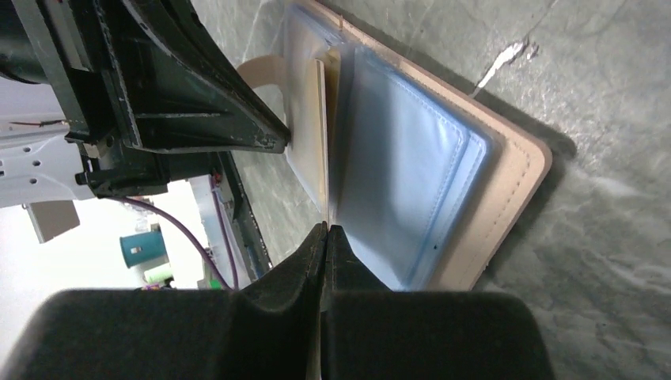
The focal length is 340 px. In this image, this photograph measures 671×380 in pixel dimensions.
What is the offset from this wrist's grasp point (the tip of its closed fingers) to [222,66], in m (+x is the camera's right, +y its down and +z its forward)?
(-0.058, -0.084, 0.033)

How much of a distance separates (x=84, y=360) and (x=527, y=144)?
0.092m

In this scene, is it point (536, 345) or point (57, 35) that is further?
point (57, 35)

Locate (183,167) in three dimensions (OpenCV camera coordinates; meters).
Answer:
(-0.198, -0.026, 0.429)

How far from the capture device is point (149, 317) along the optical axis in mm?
32

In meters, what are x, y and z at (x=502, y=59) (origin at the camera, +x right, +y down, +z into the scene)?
(0.043, -0.035, 0.092)

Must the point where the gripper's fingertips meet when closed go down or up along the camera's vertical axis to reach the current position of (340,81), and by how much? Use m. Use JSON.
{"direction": "up", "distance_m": 0.063}

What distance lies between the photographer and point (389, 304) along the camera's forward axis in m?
0.032

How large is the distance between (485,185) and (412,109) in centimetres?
3.5

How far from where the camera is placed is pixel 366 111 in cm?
13.8

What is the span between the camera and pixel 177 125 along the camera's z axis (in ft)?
0.643

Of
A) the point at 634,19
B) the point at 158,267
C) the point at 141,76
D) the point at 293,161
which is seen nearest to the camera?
the point at 634,19

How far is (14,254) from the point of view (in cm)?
224.1

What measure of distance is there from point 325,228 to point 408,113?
0.055 m

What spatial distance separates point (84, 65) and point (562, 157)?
0.185m

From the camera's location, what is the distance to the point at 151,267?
2.480 meters

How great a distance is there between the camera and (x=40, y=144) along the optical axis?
0.356m

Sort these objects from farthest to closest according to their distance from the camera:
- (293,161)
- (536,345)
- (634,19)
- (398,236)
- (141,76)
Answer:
(293,161) → (141,76) → (398,236) → (634,19) → (536,345)

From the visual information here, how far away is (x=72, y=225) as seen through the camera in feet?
3.004

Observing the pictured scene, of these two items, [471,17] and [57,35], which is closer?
[471,17]

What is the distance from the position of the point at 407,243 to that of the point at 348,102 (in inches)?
2.55

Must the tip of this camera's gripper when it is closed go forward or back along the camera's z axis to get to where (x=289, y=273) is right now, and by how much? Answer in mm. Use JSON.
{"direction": "back", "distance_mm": 60}

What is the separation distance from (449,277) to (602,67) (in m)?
0.076

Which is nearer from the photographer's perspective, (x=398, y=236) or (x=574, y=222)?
(x=574, y=222)

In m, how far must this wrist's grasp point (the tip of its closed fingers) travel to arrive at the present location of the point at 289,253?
0.162

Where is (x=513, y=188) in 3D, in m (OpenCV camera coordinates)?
(0.046, 0.000, 0.091)

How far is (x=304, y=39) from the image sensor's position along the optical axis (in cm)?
16.7
